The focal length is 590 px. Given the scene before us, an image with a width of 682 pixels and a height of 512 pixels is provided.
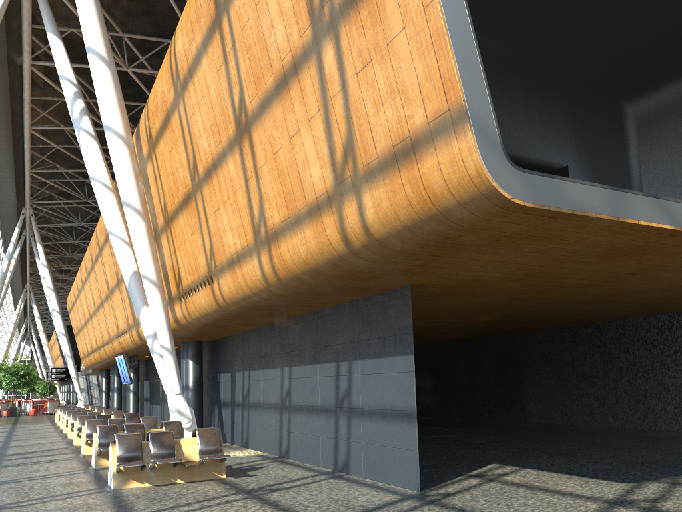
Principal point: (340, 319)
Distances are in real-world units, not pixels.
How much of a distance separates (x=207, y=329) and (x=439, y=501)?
8.49 metres

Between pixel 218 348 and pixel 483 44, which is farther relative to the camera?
pixel 218 348

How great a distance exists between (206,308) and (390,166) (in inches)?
294

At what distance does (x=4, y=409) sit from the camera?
40.6 m

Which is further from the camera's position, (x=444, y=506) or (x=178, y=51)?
(x=178, y=51)

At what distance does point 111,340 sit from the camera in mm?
25236

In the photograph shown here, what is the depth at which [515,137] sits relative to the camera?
13.3m

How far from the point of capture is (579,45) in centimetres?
1251

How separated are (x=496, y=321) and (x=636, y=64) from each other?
6.77 metres

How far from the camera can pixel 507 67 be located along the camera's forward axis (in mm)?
13244

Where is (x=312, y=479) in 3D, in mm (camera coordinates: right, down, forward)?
(-492, 2701, 9973)

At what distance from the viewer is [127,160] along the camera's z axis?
44.0ft

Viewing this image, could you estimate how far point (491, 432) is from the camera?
57.2ft

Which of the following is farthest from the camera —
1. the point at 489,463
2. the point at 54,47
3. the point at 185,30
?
the point at 54,47

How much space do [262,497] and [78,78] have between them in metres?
27.1

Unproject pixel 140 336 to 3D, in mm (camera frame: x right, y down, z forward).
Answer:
(-6631, 545, 19390)

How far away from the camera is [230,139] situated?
357 inches

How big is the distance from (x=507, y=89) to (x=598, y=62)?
216cm

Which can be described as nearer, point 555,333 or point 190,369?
point 190,369

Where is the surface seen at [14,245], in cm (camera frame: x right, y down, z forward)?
(-2259, -517, 4060)

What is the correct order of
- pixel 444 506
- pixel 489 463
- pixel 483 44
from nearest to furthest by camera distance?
1. pixel 444 506
2. pixel 489 463
3. pixel 483 44

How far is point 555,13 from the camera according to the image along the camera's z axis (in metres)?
11.3

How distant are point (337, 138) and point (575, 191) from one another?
8.54 feet
